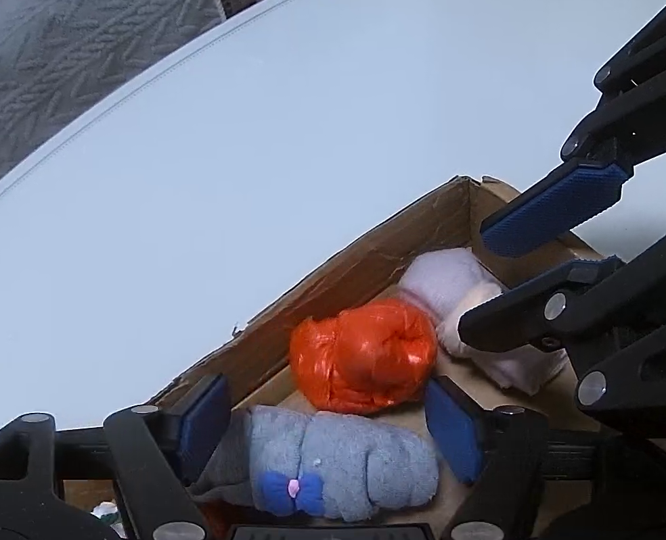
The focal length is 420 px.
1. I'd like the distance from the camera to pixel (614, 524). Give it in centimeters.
5.3 cm
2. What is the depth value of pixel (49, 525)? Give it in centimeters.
5.3 cm
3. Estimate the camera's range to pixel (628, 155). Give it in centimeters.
8.8 cm
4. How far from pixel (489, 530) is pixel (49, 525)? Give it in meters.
0.079 m
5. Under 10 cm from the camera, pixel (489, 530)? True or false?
True
